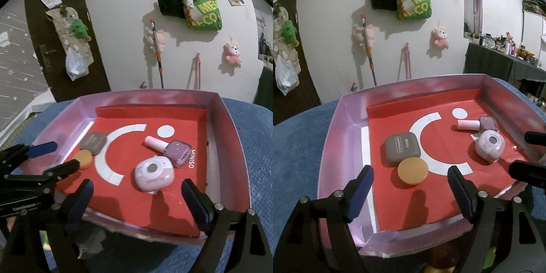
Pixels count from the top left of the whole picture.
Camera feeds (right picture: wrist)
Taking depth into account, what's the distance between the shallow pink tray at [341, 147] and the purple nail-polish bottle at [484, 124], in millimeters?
roughly 232 mm
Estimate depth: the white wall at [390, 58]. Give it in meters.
roughly 1.146 m
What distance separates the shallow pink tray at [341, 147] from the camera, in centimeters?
roughly 16.7 cm
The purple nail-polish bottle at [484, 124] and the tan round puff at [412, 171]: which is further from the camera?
the purple nail-polish bottle
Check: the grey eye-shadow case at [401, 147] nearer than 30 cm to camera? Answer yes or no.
yes
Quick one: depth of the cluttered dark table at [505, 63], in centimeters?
roughly 78.7 cm
